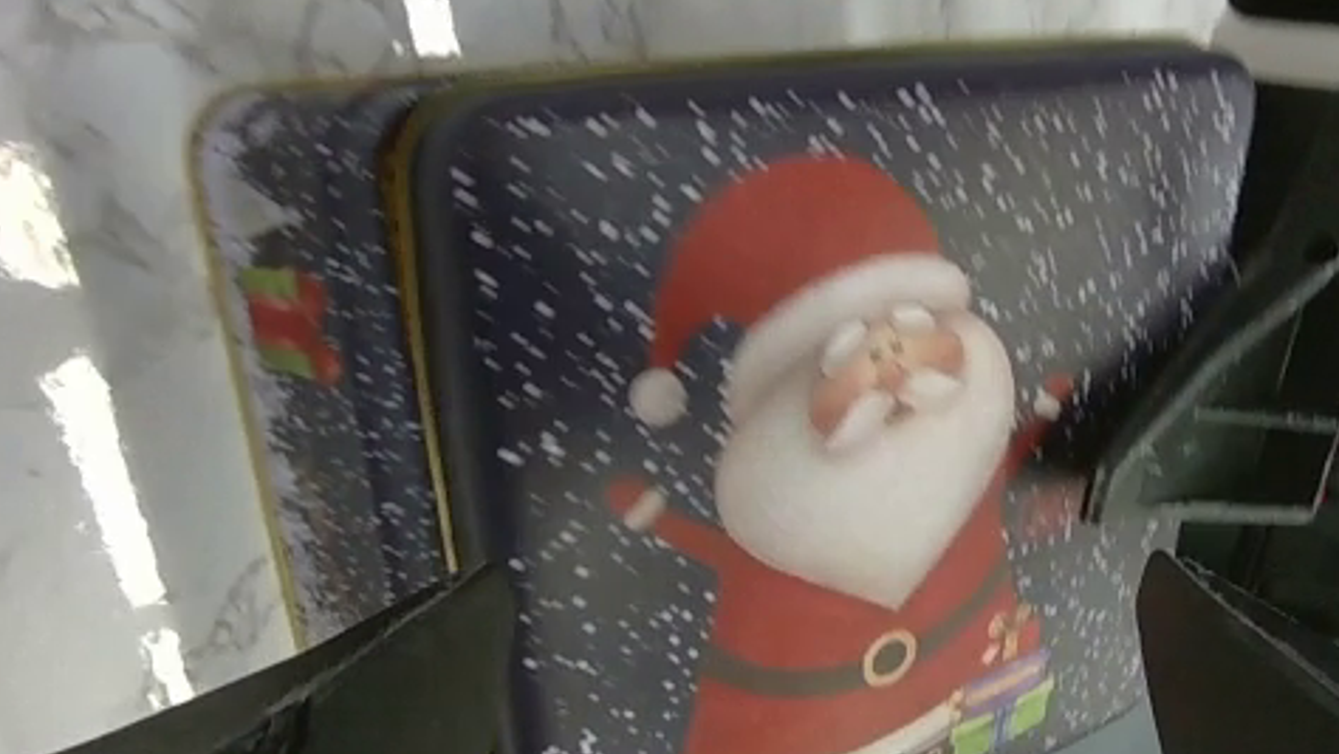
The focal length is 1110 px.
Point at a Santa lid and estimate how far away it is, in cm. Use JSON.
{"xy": [809, 244], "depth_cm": 17.9}
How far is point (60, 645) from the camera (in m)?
0.189
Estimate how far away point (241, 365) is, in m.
0.202
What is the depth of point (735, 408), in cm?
18.1
